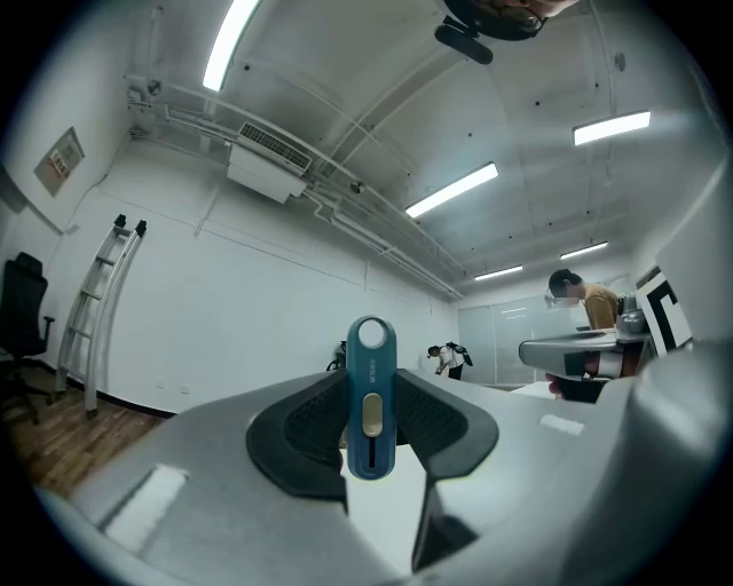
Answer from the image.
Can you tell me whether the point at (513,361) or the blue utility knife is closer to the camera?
the blue utility knife

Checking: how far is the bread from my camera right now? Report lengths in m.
This photo doesn't show any bread.

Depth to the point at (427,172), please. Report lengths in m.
1.87 m

